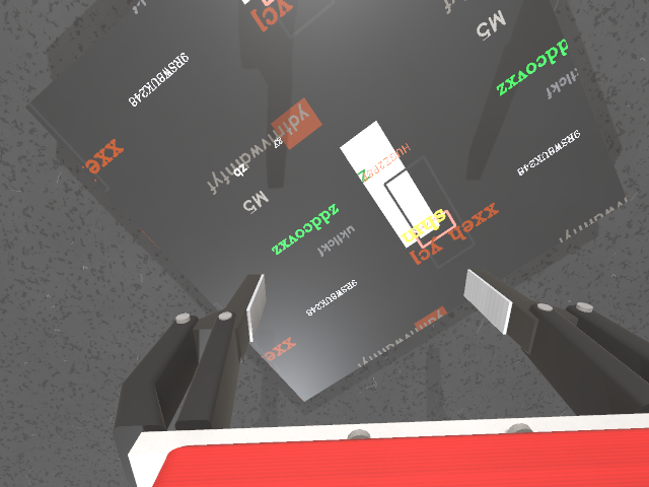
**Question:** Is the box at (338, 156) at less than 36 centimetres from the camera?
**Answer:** yes

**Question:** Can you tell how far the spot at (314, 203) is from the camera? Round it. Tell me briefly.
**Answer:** Its depth is about 18 centimetres.

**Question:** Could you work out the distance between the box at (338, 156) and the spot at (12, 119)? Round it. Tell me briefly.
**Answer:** Approximately 20 centimetres.

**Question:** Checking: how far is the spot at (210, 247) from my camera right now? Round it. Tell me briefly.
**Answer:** It's about 18 centimetres away.

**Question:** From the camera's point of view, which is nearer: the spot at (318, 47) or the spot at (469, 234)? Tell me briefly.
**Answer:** That's the spot at (318, 47).

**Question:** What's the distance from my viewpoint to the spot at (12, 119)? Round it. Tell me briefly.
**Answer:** I'd say 18 centimetres.

